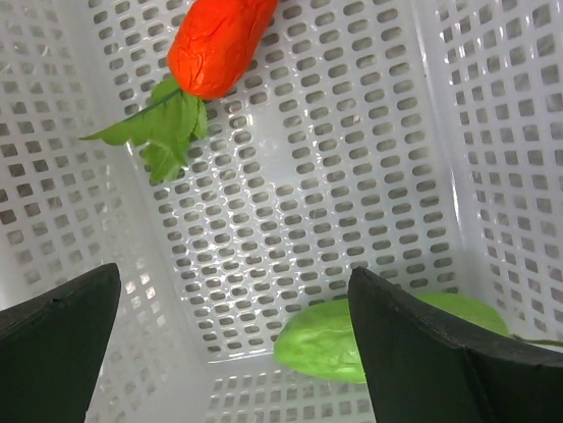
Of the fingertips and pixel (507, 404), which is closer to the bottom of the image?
pixel (507, 404)
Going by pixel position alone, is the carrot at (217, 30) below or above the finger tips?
above
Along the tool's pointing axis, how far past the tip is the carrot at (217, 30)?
11.8 cm
